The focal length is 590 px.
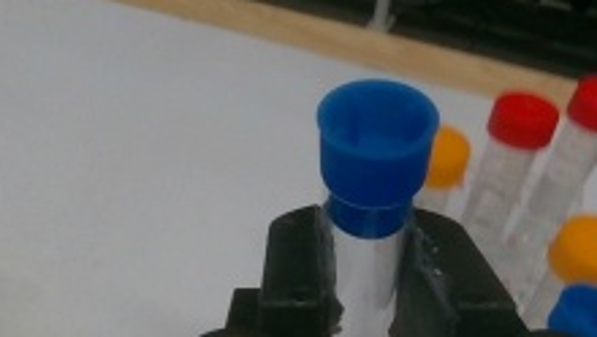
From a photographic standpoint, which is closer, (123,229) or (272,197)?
(123,229)

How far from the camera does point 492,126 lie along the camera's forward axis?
194mm

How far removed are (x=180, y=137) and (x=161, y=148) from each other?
0.015m

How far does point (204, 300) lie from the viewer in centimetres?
27.4

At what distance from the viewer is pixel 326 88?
42.8 centimetres

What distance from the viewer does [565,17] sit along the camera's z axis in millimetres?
2047

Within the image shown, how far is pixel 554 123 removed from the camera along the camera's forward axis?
0.189 meters

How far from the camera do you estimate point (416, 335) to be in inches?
3.36

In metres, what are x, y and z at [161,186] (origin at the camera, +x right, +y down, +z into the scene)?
(-0.077, 0.010, 0.332)

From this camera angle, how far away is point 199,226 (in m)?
0.311

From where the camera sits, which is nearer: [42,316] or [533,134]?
[533,134]

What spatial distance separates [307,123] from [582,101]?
0.212 meters

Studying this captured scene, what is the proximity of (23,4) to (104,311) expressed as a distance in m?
0.316

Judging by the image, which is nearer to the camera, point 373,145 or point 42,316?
point 373,145

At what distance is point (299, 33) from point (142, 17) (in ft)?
0.433

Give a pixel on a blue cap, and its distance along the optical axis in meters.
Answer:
(375, 158), 0.067 meters

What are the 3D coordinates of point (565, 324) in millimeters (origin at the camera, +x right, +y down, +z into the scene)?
(65, 38, 140)

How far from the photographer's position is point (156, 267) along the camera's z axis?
11.28 inches
